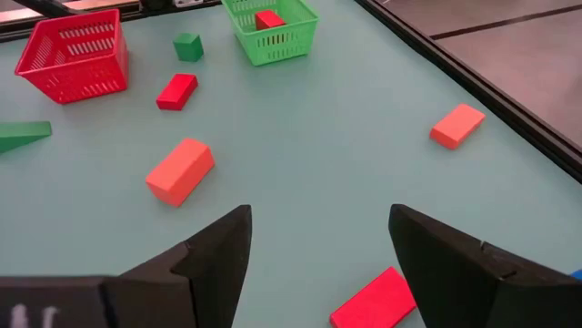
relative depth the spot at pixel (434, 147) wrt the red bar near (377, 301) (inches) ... 4.3
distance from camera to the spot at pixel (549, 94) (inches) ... 64.5
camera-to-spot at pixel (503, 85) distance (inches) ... 67.5
